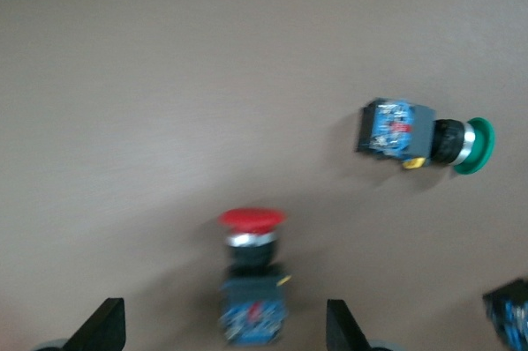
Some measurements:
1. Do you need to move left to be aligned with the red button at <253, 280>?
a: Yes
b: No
b
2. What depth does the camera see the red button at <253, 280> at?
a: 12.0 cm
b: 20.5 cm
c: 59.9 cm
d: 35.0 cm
b
